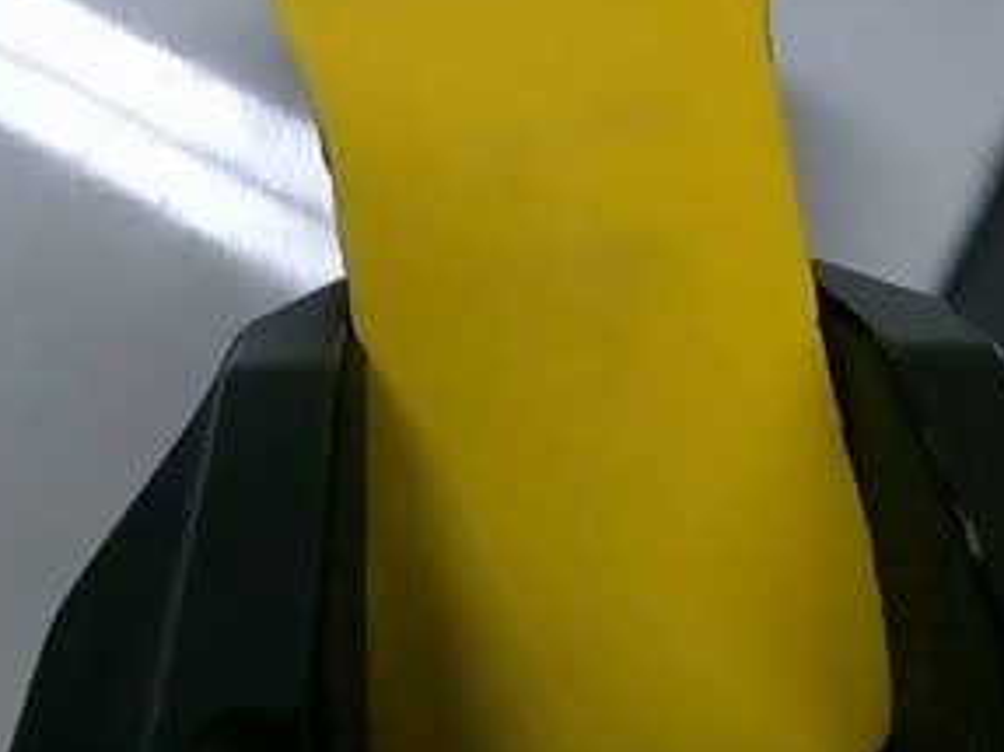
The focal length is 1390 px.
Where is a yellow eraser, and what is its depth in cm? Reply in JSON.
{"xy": [620, 561], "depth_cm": 8.4}
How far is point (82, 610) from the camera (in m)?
0.068
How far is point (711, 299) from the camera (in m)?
0.089
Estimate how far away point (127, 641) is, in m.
0.065
